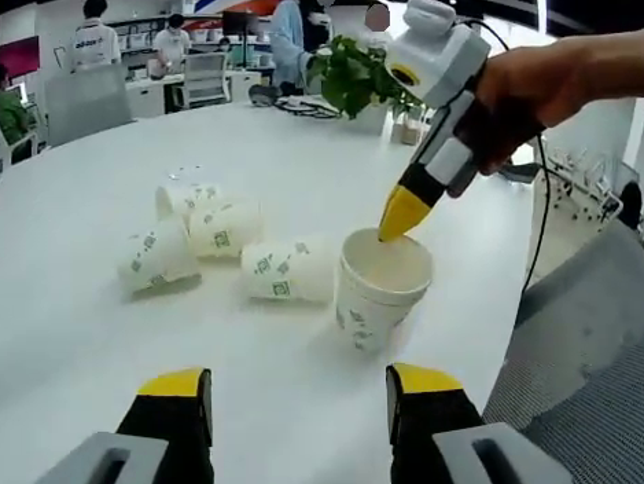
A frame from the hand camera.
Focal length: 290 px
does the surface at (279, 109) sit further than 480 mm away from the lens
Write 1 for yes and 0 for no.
1
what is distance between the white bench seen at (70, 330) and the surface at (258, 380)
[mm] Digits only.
207
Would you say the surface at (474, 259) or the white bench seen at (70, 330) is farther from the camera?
surface at (474, 259)
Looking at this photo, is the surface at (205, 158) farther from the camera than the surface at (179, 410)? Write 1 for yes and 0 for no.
1
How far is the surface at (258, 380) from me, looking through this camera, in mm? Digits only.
219
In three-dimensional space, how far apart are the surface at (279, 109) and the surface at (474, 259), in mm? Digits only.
957
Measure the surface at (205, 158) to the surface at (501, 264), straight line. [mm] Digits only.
610
